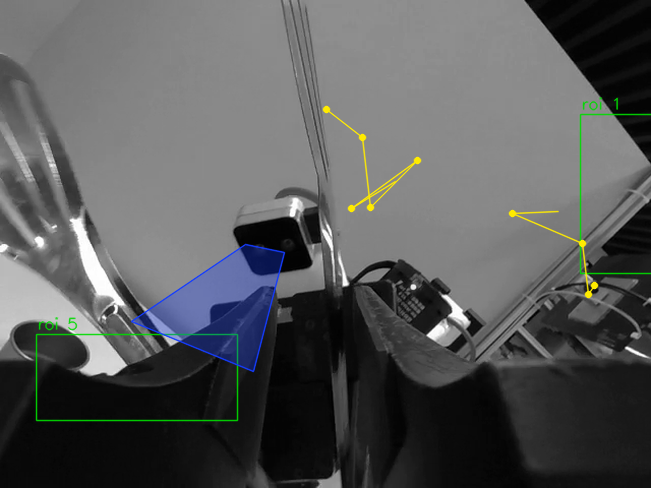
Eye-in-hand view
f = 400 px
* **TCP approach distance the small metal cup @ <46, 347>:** 107 mm.
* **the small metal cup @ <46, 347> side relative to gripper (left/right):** Left.
